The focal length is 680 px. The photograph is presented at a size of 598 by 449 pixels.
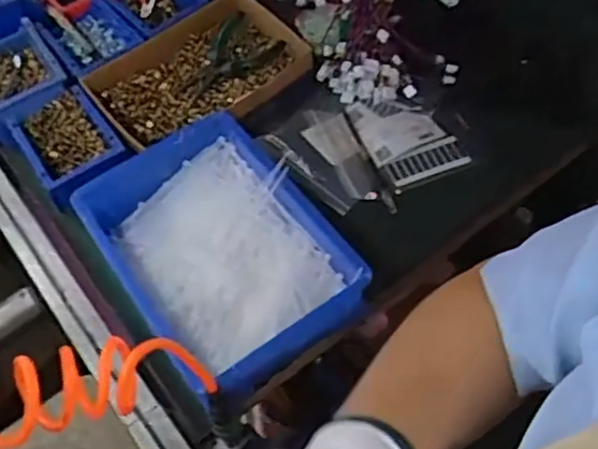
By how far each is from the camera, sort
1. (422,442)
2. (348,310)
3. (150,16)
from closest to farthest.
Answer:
(422,442), (348,310), (150,16)

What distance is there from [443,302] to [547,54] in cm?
67.2

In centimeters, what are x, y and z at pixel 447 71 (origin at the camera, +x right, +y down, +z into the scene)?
(20.5, -21.2, 93.6)

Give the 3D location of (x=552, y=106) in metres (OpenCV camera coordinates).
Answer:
(0.366, -0.170, 0.974)

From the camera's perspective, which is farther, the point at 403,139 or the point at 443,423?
the point at 403,139

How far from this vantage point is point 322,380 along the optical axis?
106.6 centimetres

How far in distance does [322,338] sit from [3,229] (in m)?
0.446

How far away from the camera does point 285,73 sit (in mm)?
888

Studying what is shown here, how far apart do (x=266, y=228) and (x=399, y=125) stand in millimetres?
265

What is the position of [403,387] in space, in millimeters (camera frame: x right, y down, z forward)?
(58, 91, 378)

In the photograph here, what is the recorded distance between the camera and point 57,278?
82.2cm

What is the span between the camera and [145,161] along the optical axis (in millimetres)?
791

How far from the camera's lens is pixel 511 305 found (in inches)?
14.98

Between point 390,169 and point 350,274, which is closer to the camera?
point 350,274

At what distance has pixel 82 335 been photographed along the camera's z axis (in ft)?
2.562

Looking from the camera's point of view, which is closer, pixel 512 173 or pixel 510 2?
pixel 512 173

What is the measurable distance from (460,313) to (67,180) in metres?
0.542

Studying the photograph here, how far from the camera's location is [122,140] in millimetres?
818

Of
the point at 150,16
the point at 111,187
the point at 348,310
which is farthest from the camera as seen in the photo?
the point at 150,16

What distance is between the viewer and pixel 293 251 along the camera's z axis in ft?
2.409

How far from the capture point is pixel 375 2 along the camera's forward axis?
0.969 m

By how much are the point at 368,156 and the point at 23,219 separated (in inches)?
17.84

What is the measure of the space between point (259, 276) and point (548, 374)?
16.34 inches
